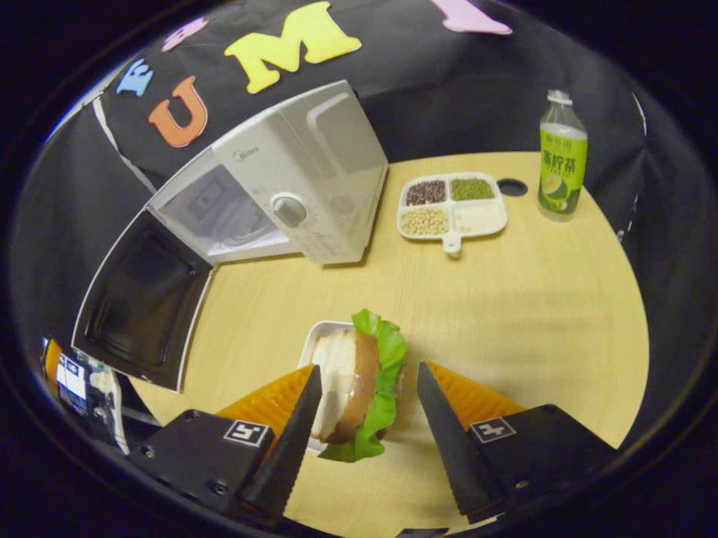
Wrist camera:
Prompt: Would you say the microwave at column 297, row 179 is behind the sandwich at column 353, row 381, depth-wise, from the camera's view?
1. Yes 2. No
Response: 1.

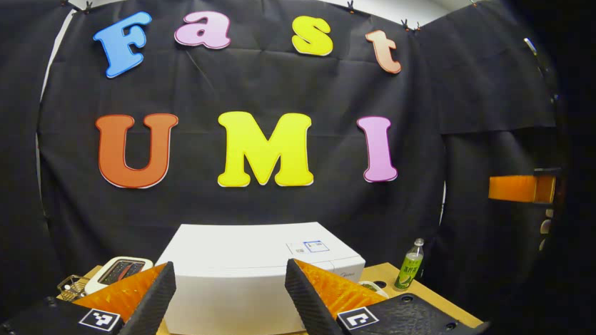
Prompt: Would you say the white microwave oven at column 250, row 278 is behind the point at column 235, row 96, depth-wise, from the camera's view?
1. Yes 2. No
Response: 2.

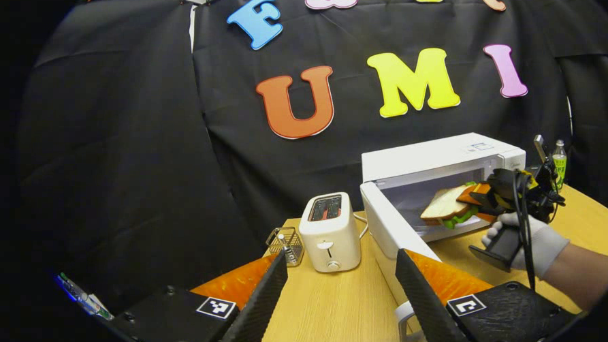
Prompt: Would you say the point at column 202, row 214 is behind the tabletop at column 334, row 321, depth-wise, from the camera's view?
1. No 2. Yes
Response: 2.

